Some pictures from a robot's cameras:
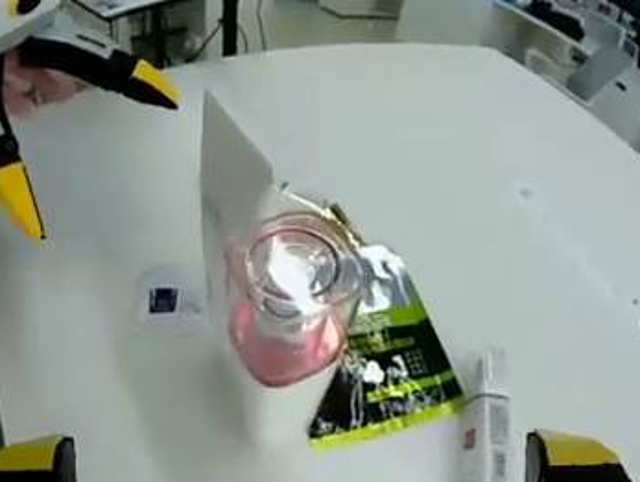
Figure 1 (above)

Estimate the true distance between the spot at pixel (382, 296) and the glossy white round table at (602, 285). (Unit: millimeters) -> 289 millimetres
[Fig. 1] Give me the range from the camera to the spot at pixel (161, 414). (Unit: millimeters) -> 227 millimetres
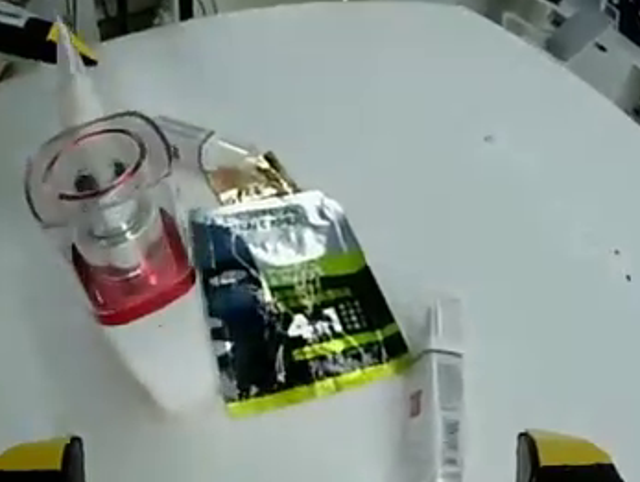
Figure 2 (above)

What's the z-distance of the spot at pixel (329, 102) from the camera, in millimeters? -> 425 millimetres
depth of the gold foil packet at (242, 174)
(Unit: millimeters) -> 321 millimetres
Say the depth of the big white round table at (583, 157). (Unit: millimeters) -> 466 millimetres
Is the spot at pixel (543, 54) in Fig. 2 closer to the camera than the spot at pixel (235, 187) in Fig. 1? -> no
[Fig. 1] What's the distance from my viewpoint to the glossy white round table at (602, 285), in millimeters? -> 373 millimetres
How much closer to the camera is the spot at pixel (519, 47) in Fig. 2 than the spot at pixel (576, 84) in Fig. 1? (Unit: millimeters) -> 798 millimetres
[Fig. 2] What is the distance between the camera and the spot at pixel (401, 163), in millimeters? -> 370 millimetres
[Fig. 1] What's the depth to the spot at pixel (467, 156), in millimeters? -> 496 millimetres
